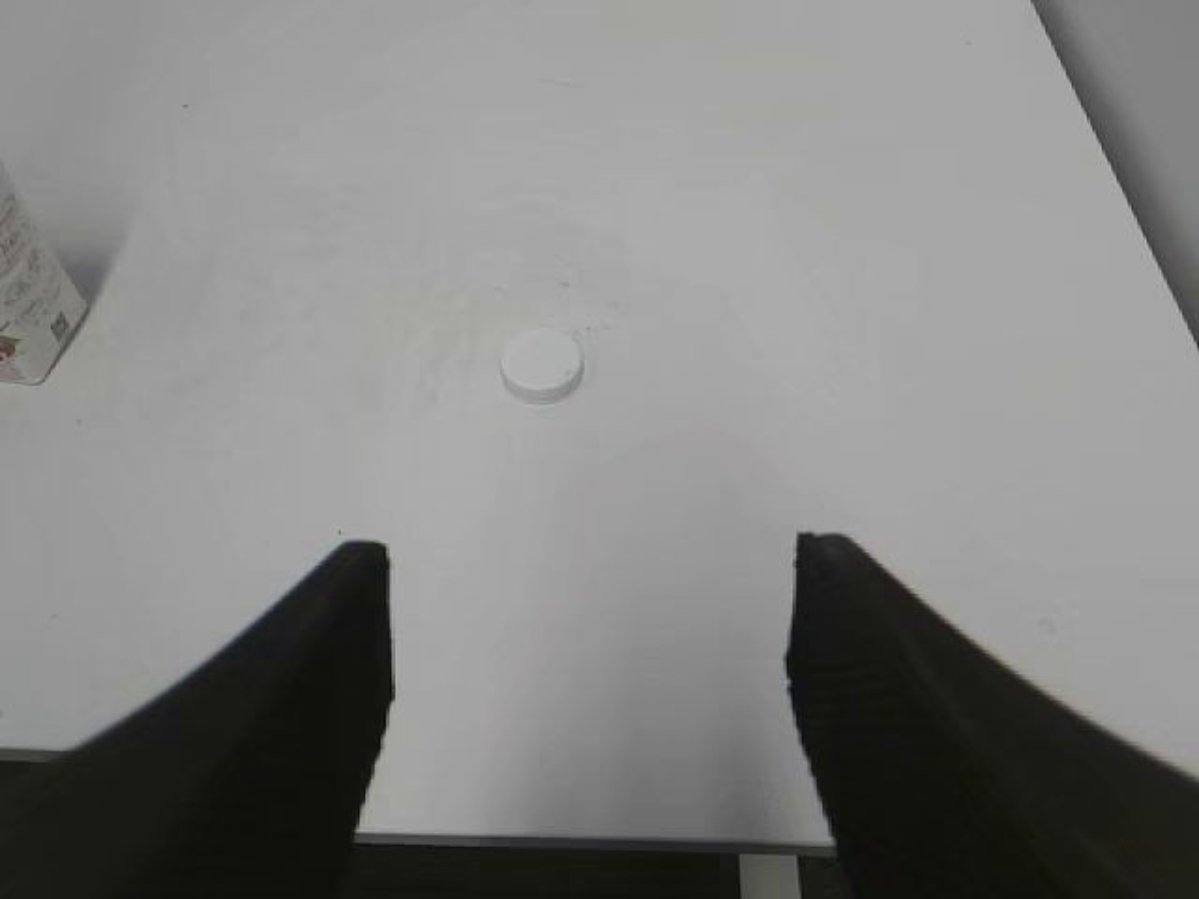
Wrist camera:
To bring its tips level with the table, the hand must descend 0.230 m.
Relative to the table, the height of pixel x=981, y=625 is 0.000 m.
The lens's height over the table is 0.343 m.
